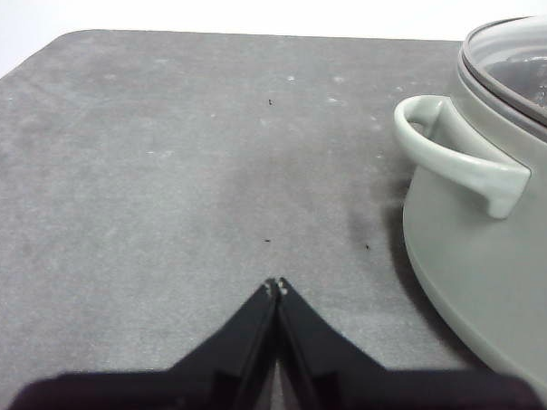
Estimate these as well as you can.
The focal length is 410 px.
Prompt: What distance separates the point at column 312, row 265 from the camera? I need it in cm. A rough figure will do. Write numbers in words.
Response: twenty-eight centimetres

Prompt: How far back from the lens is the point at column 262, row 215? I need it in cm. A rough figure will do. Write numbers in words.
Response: thirty-three centimetres

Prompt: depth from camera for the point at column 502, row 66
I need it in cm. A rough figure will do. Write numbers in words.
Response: twenty-six centimetres

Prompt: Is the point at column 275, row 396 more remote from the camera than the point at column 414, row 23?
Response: no

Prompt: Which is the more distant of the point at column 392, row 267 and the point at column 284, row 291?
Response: the point at column 392, row 267

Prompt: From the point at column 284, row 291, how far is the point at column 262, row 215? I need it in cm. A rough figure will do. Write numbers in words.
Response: twenty-one centimetres

